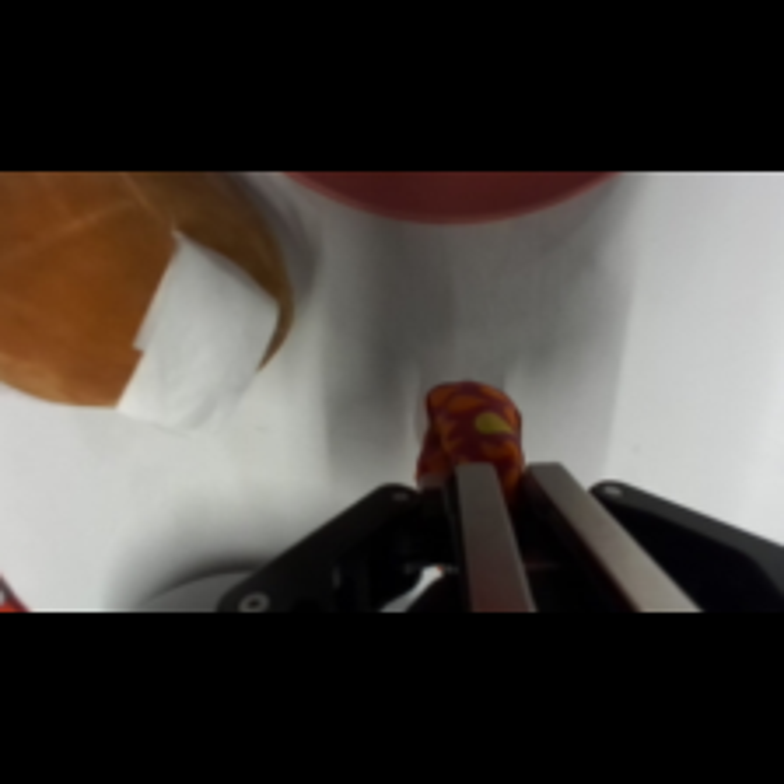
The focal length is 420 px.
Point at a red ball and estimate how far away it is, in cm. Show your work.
Pixel: (470, 432)
Endpoints: (429, 430), (519, 445)
Size in pixels = √((519 − 429)² + (445 − 430)²) = 91 px
Real size ≈ 2.9 cm
Distance from the camera = focal length × real size / size in pixels = 420 × 2.9 / 91 = 13.4 cm
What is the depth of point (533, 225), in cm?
16.7
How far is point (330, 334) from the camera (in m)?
0.178
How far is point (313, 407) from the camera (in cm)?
18.8
